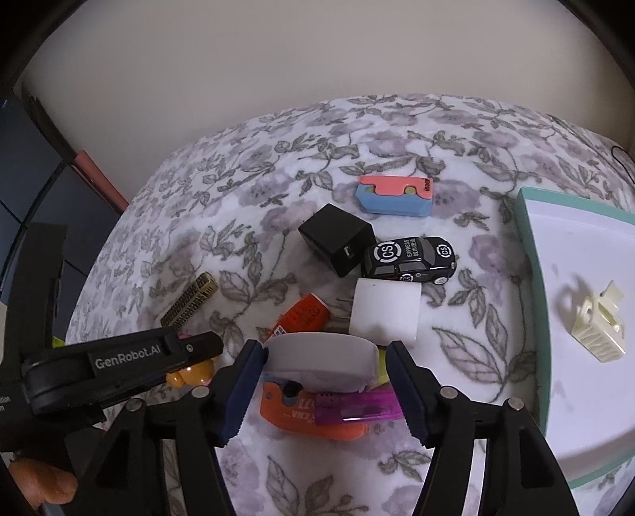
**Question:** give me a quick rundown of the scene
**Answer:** A black two-jaw gripper is over a cluster of small objects on a floral cloth, including a toy car, a black cube, white cases and some orange and purple plastic items. A white tray with a green rim sits on the right with a cream-coloured item in it. Part of a hand shows at the lower left.

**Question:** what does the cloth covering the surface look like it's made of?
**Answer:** It looks like printed woven fabric, possibly cotton.

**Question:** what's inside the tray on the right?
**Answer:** A small cream-coloured plastic-looking item is in the tray.

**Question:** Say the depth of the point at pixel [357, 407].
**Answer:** Somewhere near 12.2 centimetres.

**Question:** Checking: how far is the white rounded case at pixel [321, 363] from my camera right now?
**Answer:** Roughly 10.4 centimetres.

